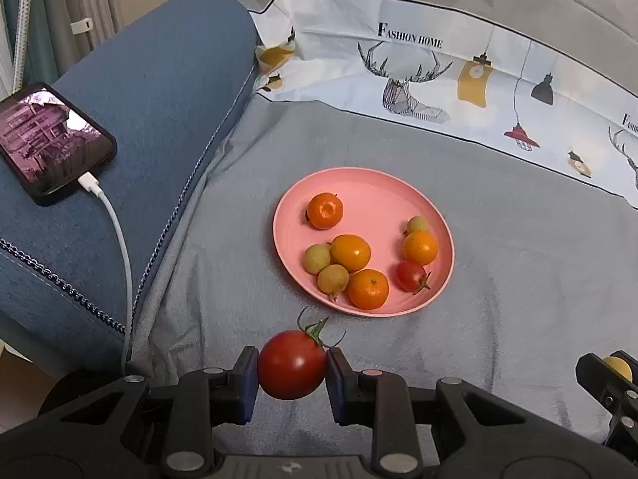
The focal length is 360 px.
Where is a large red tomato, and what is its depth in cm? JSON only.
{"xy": [291, 363], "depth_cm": 13.1}
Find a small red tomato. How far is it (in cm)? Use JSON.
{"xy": [410, 276], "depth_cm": 35.8}
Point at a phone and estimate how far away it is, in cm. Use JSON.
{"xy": [48, 138], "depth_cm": 23.0}
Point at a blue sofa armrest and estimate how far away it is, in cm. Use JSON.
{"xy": [147, 102], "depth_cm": 31.0}
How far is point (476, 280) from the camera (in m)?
0.384
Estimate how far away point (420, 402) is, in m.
0.094
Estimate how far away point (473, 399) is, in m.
0.086
